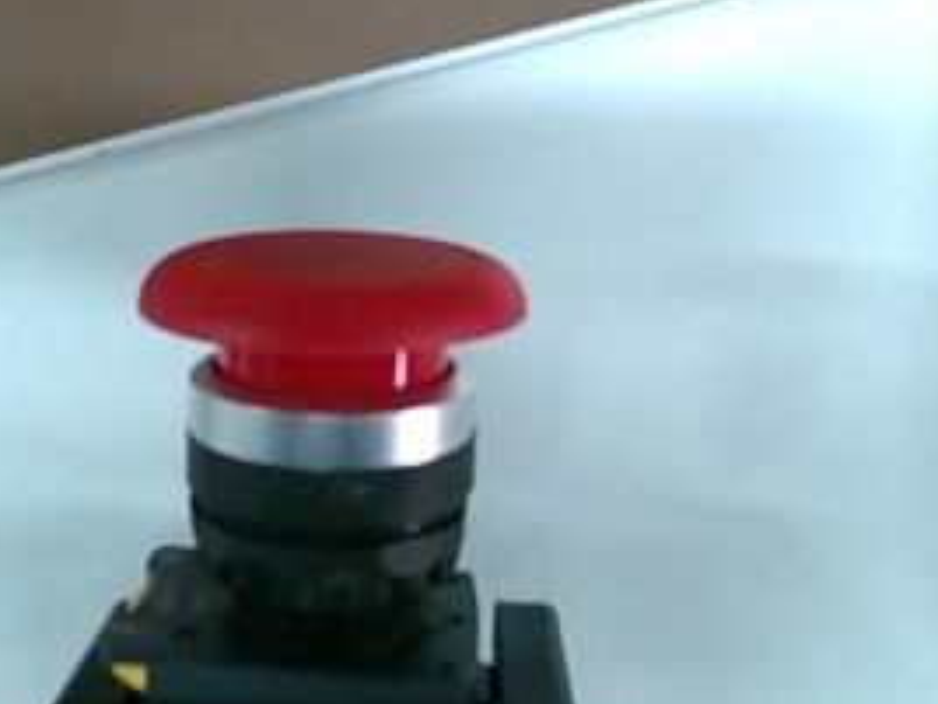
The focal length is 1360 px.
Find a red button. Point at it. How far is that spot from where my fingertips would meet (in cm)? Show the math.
Where the fingertips would meet: at (339, 684), depth ≈ 16.4 cm
Red button: at (337, 323), depth ≈ 13.9 cm
Ahead = object depth - fingertip depth = 13.9 - 16.4 = -2.5 cm
Right of the fingertips ≈ 0.1 cm
Down from the fingertips ≈ -4.6 cm
Distance = sqrt(ahead^2 + right^2 + down^2) = sqrt((-2.5)^2 + 0.1^2 + (-4.6)^2) = 5.2 cm
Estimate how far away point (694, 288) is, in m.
0.210
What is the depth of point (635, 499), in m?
0.223
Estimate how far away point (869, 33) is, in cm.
19.0
